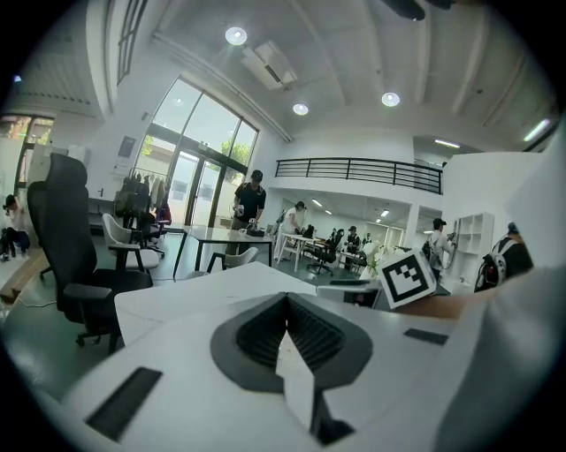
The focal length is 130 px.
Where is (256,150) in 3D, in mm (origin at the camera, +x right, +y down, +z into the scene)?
(-1061, -2978, 4716)

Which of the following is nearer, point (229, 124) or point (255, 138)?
point (229, 124)

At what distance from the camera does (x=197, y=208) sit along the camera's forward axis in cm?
374.6

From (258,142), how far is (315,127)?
249.5cm

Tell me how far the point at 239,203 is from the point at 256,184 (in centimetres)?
41.2

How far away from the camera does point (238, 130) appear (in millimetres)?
4147

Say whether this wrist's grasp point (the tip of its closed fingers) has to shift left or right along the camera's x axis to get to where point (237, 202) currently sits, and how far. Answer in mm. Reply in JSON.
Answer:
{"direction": "left", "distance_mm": 770}

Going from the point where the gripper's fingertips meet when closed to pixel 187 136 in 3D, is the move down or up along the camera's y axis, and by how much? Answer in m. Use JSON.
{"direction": "up", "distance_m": 2.654}

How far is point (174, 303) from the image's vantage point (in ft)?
1.062

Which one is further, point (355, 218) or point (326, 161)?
point (355, 218)

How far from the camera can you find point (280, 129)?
15.654 feet

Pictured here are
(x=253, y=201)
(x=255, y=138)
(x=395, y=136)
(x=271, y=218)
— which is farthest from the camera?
(x=271, y=218)

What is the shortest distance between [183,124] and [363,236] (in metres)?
8.647

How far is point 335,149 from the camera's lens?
430.6 cm

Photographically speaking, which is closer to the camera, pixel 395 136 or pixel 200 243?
pixel 200 243

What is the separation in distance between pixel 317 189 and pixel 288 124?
362.6 centimetres

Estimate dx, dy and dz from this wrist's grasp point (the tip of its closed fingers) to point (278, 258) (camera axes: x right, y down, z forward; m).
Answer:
(-0.144, 0.763, 3.301)

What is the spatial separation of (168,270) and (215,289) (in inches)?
72.11

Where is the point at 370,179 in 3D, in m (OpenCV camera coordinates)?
(2.780, -1.508, 3.671)

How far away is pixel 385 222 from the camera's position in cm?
625.7

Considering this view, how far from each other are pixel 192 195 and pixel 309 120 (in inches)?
220.86

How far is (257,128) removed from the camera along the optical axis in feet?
15.100

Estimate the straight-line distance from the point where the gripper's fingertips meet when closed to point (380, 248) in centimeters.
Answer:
43.4

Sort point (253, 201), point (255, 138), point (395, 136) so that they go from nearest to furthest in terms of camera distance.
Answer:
1. point (253, 201)
2. point (395, 136)
3. point (255, 138)

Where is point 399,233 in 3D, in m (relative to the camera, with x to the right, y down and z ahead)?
(6.555, 0.373, 6.168)

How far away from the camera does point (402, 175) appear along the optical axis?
10.228 ft

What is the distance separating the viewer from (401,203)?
3.133 meters
